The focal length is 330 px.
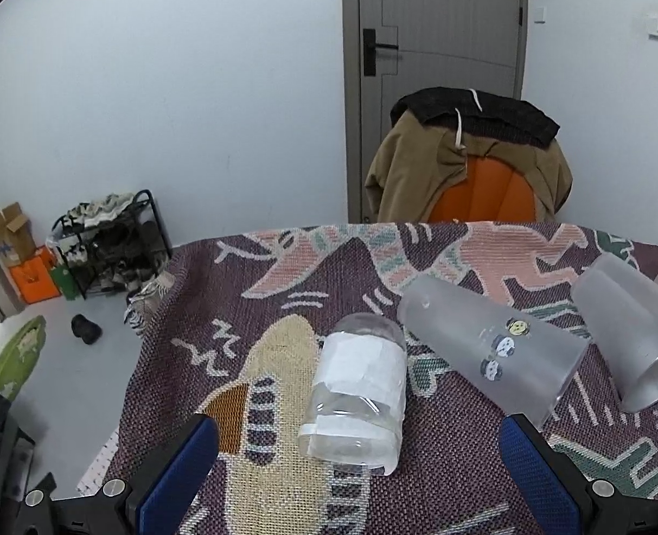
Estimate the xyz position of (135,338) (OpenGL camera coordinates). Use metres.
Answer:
(-0.910, -0.295, -1.345)

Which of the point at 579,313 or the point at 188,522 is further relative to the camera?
the point at 579,313

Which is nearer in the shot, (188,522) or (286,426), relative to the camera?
(188,522)

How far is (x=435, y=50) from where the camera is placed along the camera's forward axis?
125.8cm

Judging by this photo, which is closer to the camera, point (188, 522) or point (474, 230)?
point (188, 522)

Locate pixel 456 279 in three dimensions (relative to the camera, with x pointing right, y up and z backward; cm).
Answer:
(14.4, -1.1, -36.1)

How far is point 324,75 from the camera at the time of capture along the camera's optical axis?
1.338m

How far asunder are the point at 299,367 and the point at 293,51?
145.3cm

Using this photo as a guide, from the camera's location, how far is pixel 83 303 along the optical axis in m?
1.616

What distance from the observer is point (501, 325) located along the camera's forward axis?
208mm

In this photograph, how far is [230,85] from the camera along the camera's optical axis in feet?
4.368

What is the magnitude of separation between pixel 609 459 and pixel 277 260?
39.0cm

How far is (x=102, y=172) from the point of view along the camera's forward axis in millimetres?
1465

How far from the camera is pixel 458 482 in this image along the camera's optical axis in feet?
0.593

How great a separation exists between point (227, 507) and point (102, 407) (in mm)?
1284

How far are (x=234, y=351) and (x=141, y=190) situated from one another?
5.171 ft

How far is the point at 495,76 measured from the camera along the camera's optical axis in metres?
1.319
